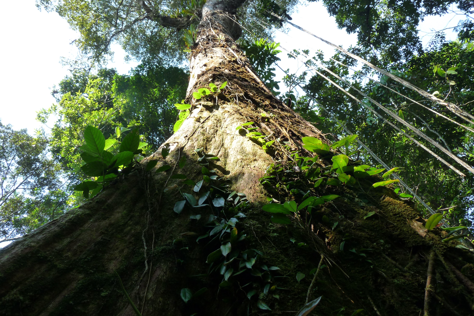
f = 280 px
> distance from camera to the aerial root @ (x=314, y=279)? In m, please.
1.05
> distance from camera to the large green leaf @ (x=94, y=139)? In m, please.
1.54
> distance from camera to the small green leaf @ (x=275, y=208)? In m, please.
1.25
> distance from camera to the spot at pixel (x=209, y=239)? In m, please.
1.36
> distance from camera to the spot at pixel (x=284, y=230)? In m, please.
1.32
> distance from camera to the spot at pixel (x=116, y=182)? In m, please.
1.63
